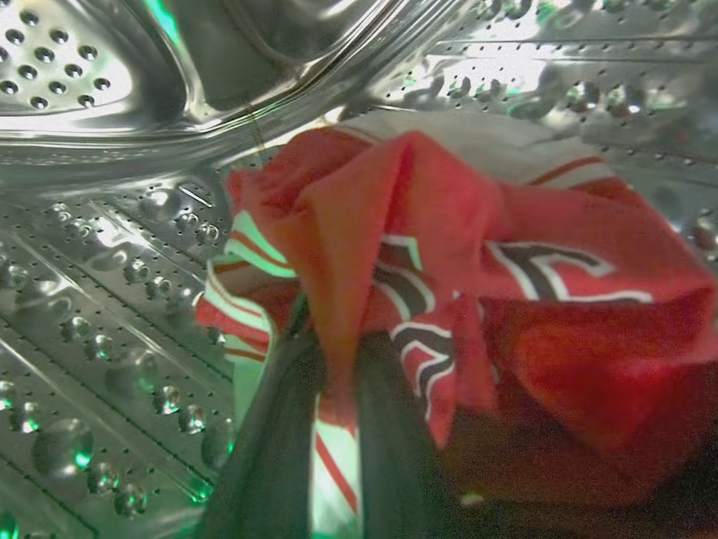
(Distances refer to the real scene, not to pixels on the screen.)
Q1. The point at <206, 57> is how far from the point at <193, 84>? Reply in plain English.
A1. The vector from the point at <193, 84> to the point at <206, 57> has a length of 0.023 m.

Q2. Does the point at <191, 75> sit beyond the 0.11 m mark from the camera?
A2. Yes.

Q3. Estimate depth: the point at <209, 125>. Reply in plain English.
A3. From the viewpoint of this photo, the point at <209, 125> is 0.274 m away.

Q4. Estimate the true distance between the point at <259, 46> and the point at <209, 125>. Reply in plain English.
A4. From the point at <259, 46> to the point at <209, 125> it is 0.068 m.

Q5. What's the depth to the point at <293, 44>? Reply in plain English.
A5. Measured from the camera, the point at <293, 44> is 0.256 m away.

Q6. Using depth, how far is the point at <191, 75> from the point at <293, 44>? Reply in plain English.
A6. The segment joining the point at <191, 75> and the point at <293, 44> has a length of 0.076 m.

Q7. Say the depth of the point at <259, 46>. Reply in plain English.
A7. Seen from the camera, the point at <259, 46> lies at a depth of 0.250 m.

